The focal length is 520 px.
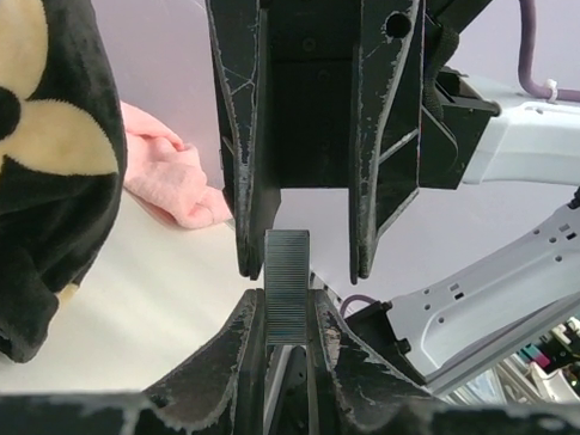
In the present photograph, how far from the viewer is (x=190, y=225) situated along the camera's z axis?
2.032 ft

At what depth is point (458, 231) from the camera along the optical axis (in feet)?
2.50

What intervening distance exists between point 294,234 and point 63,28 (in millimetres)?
251

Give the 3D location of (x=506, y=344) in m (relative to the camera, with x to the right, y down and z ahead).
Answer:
(0.331, 0.195, 0.779)

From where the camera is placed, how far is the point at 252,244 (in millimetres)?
145

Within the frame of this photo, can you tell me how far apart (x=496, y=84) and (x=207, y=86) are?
0.48 metres

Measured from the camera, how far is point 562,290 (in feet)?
1.43

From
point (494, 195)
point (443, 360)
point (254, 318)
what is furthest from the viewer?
point (494, 195)

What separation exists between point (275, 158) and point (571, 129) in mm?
234

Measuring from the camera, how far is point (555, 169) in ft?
1.15

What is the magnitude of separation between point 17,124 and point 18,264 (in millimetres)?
84

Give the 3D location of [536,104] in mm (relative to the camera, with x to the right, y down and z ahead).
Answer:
(158, -73, 332)

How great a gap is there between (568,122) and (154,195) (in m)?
0.42

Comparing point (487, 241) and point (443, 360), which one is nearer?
point (443, 360)

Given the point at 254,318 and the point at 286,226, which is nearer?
the point at 254,318

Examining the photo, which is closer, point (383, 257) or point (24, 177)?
point (24, 177)

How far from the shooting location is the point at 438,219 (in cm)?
75.9

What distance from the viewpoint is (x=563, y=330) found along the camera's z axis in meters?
1.28

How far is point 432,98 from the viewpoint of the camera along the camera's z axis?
0.28 m

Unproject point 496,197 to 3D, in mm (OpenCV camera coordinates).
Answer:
(296, -28, 736)

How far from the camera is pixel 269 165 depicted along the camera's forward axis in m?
0.17

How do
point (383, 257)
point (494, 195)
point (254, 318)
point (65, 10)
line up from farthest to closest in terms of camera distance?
point (383, 257) → point (494, 195) → point (65, 10) → point (254, 318)
